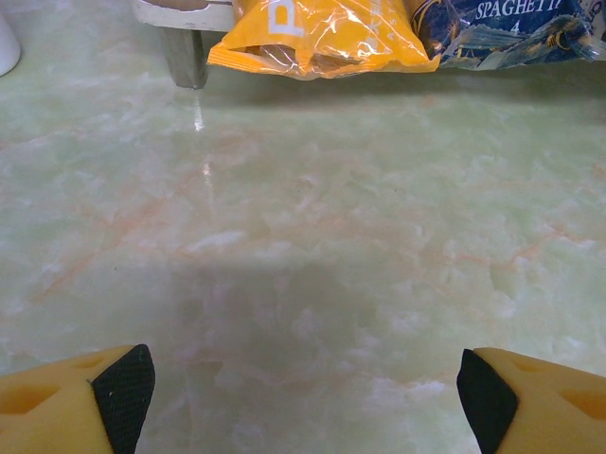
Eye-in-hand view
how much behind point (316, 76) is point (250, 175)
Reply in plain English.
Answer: Measured from the camera, point (250, 175) sits behind point (316, 76) by 6.4 centimeters.
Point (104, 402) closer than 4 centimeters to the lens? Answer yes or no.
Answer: No.
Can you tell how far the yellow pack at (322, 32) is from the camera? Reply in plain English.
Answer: From the look of it, the yellow pack at (322, 32) is 14.3 centimeters from the camera.
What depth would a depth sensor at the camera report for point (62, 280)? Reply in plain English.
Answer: The range from the camera to point (62, 280) is 17.5 centimeters.
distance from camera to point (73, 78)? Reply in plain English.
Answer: The z-distance from the camera to point (73, 78) is 23.5 centimeters.
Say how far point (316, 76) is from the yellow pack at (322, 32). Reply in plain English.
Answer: Measured in 3D, the distance from point (316, 76) to the yellow pack at (322, 32) is 1.6 centimeters.
